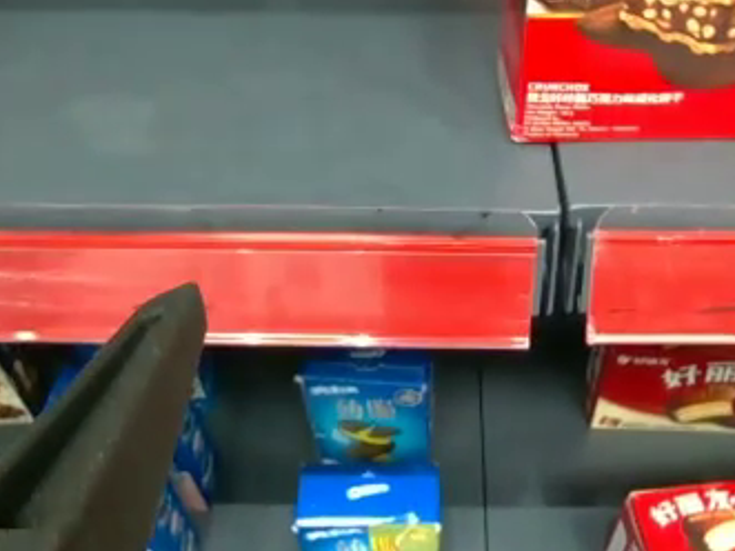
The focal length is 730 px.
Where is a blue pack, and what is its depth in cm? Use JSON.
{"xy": [363, 385], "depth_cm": 53.2}
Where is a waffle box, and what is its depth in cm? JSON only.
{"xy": [722, 547], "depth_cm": 46.4}
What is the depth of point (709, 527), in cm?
47.1
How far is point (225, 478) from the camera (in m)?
0.615
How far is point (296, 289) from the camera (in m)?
0.241
